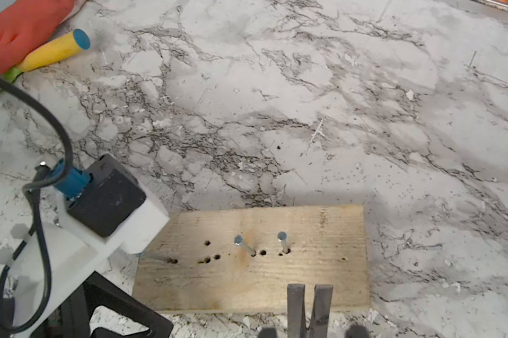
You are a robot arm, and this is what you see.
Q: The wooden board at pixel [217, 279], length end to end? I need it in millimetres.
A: 196mm
